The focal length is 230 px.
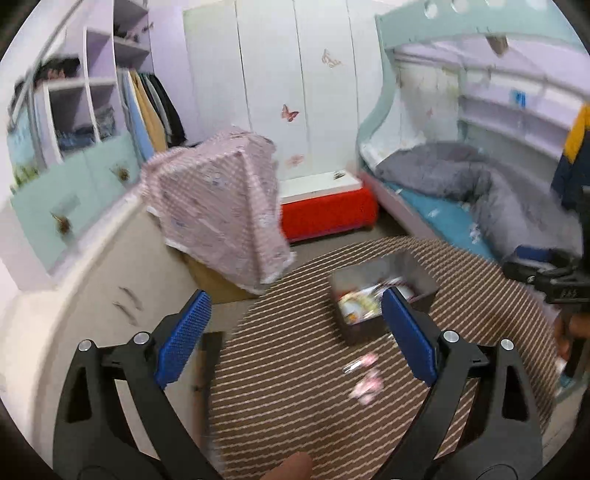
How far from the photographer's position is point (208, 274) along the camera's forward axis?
1132 millimetres

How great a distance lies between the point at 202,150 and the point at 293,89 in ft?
2.601

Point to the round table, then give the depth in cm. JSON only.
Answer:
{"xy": [295, 405], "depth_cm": 22.2}

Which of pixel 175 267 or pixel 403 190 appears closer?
pixel 175 267

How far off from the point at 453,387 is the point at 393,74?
189.9cm

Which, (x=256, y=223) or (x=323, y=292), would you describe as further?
(x=256, y=223)

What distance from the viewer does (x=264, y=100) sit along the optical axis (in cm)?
136.5

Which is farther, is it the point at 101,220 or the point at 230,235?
the point at 230,235

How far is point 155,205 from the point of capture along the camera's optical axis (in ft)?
2.718

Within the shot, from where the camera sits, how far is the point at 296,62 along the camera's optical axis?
1.246 m

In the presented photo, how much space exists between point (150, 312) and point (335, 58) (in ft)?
5.923

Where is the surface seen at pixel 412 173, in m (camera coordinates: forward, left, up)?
(1.247, -0.714, 0.340)

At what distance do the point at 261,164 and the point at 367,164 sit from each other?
790 millimetres

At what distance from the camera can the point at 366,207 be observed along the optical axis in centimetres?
152.2

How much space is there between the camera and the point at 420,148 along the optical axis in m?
1.387

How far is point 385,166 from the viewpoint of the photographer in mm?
1384

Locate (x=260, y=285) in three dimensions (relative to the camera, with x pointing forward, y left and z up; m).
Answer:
(1.137, 0.183, -0.290)

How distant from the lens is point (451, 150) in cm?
129.0
